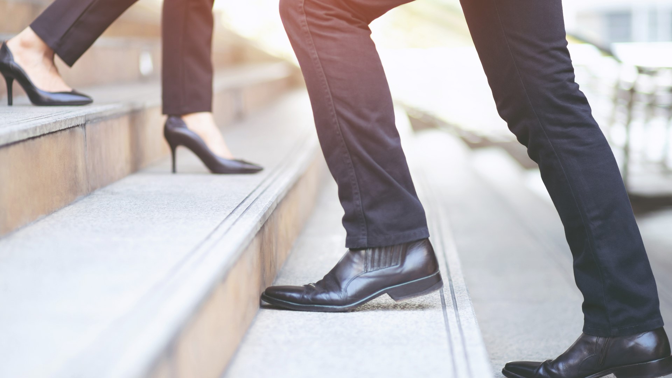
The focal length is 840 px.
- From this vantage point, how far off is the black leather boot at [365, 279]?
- 4.5 ft
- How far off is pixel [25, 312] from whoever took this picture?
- 3.5 ft
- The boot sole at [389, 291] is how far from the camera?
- 4.5 ft
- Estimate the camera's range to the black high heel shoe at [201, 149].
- 6.1 ft
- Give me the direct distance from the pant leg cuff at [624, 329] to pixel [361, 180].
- 1.5 ft
